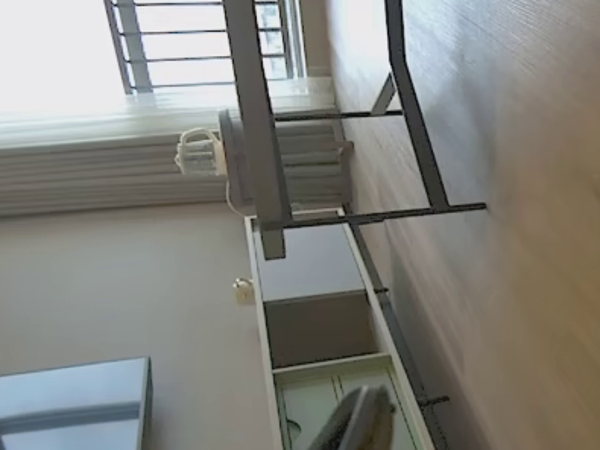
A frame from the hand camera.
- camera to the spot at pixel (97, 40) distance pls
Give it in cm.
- Somewhere near 399.2 cm.
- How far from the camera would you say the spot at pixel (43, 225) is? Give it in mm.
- I'd estimate 3984 mm.
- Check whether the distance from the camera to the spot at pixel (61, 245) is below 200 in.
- yes
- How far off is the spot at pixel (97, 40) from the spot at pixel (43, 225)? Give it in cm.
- roughly 89.8 cm
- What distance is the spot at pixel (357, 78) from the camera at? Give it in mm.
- I'd estimate 3076 mm.
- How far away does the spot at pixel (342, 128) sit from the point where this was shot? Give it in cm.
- 375.4 cm, roughly.
